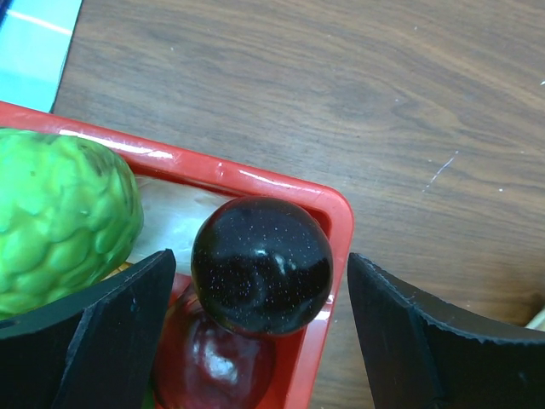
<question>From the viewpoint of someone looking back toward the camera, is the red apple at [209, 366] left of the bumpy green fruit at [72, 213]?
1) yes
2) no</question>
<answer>1) yes</answer>
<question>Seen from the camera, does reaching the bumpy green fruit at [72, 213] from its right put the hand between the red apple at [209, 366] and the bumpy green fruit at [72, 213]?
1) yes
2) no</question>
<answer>1) yes</answer>
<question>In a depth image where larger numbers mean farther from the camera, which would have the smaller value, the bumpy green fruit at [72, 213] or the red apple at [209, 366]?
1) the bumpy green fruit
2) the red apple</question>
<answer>1) the bumpy green fruit</answer>
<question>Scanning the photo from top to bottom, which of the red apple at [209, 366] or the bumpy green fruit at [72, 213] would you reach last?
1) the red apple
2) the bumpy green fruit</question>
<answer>1) the red apple</answer>
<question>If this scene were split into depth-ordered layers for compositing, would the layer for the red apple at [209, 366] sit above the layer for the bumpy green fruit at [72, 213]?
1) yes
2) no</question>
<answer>2) no</answer>
